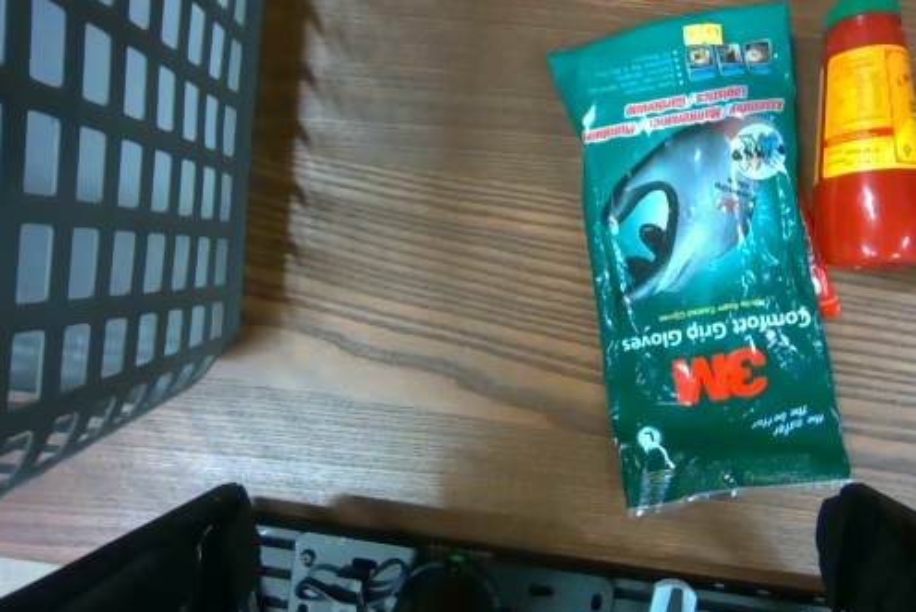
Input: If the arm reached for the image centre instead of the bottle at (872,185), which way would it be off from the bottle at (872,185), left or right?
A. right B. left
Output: B
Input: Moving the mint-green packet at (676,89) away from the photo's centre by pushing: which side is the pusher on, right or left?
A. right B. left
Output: B
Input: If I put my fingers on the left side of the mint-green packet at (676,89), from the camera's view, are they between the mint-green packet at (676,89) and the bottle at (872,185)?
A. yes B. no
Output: B
